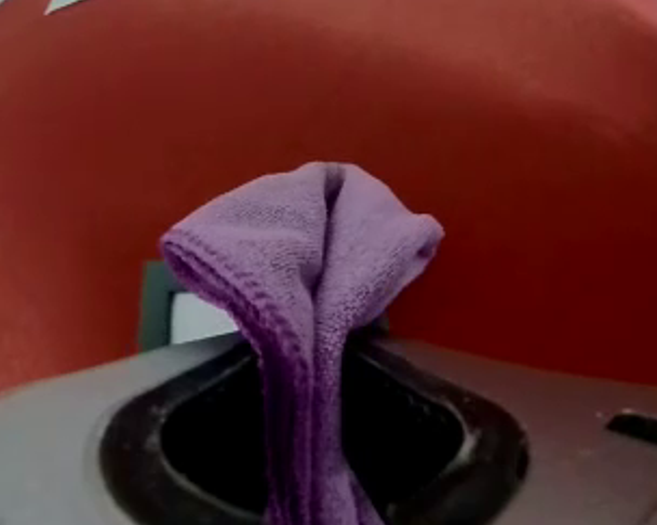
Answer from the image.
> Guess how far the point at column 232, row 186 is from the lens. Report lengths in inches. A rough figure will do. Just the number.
7
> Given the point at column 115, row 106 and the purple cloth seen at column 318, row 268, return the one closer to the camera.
purple cloth seen at column 318, row 268
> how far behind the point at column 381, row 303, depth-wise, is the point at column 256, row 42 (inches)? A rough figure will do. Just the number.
3
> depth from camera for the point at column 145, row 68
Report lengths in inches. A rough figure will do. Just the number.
7
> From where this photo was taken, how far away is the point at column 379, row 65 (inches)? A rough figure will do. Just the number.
8
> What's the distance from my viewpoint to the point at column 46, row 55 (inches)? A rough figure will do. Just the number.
8
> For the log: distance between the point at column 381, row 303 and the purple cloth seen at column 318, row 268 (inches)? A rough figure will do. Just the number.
1
